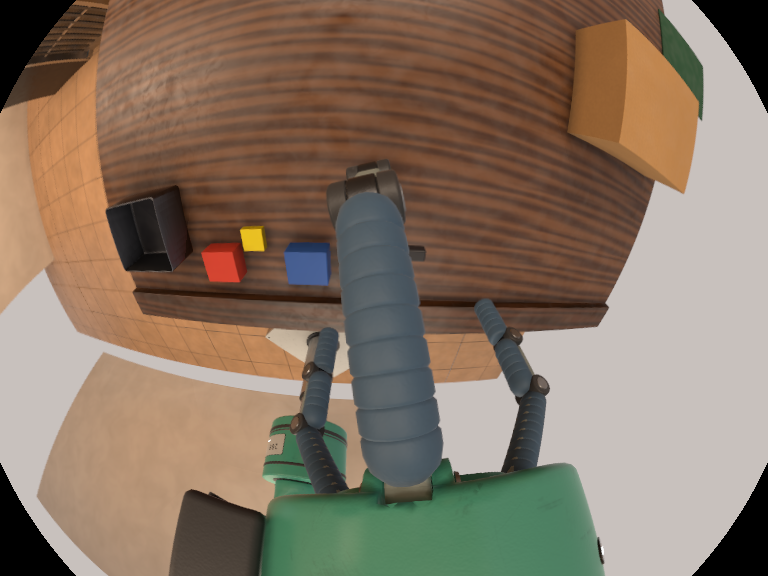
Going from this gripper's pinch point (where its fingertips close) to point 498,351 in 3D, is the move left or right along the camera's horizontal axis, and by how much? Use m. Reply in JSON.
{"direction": "right", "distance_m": 0.063}

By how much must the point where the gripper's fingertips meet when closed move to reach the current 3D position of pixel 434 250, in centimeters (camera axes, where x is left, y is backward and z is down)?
(-9.6, -34.3, -7.4)

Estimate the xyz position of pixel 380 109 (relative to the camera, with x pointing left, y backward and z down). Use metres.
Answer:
(0.006, -0.356, -0.301)

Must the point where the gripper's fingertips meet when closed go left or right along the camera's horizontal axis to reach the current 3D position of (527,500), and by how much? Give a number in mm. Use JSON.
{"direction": "right", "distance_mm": 16}

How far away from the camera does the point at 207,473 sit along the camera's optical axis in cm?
145.3

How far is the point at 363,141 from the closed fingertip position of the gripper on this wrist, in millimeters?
331

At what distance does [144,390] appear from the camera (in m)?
1.91

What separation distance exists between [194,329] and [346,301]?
242.7cm

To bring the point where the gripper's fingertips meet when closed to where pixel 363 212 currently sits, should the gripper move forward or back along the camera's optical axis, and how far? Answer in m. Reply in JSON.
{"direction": "back", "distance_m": 0.125}

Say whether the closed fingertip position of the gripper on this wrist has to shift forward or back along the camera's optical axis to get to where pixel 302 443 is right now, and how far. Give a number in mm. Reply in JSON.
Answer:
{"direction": "back", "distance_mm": 58}

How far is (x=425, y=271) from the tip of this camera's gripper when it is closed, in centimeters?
38.2

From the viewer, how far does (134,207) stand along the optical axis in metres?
0.39

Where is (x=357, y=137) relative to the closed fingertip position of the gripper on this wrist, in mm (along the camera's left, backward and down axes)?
(55, -208, -255)

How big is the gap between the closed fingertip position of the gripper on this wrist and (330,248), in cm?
35.9

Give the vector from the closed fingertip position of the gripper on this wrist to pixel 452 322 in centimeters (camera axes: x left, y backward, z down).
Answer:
(-15.9, -43.0, 8.9)

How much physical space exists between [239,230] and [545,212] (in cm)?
66.5

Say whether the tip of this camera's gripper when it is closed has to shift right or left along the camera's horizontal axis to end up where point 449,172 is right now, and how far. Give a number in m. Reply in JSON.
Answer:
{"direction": "right", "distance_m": 0.111}

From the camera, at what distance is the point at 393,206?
55mm

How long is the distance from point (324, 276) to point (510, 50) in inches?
22.80

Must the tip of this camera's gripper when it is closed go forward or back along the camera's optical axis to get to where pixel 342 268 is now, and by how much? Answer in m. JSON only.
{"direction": "back", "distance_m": 0.125}
